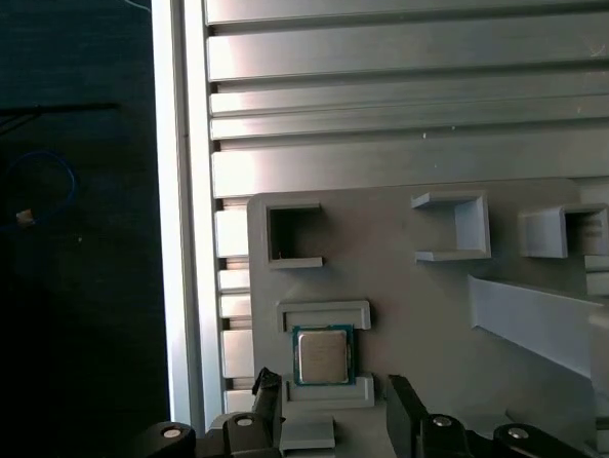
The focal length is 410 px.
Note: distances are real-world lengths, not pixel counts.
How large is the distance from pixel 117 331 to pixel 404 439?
1.172 m

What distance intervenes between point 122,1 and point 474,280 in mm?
1301

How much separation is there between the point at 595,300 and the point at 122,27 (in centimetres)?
133.5

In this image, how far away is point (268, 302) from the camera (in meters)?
0.263

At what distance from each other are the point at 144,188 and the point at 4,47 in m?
0.582

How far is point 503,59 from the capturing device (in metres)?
0.270

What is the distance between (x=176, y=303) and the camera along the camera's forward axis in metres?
0.271

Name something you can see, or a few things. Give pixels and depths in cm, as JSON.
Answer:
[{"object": "grey fixture tray", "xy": [414, 317], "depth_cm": 26.0}, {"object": "cpu", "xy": [324, 354], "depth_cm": 24.6}, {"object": "tall angled block", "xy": [537, 323], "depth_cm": 18.3}]

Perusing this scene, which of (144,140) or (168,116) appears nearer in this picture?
(168,116)

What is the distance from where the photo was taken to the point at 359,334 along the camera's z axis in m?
0.261

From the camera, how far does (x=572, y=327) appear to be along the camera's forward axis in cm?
15.6

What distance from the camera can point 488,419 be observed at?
249 mm

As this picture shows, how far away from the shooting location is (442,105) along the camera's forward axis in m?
0.271

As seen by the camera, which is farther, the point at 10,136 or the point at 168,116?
the point at 10,136

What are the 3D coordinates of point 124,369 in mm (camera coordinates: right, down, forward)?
(-498, 387, 1123)

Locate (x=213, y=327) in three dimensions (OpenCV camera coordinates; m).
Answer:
(-0.060, 0.065, 0.271)

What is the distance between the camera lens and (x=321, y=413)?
25.9cm

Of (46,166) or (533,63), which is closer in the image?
(533,63)
